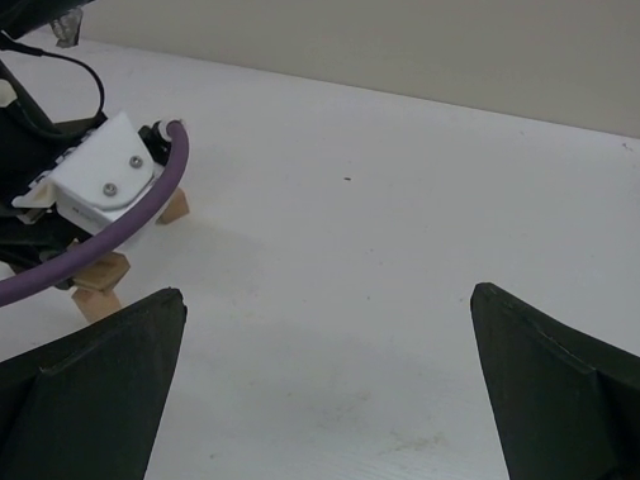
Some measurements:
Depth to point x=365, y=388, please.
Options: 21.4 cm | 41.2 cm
41.2 cm
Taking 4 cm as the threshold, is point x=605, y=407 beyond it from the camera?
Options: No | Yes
Yes
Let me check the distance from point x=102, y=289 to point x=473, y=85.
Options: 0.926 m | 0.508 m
0.508 m
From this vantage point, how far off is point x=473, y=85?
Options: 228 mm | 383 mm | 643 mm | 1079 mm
643 mm
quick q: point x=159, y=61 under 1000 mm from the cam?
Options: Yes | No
Yes
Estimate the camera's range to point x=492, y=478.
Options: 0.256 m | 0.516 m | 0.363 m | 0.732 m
0.363 m
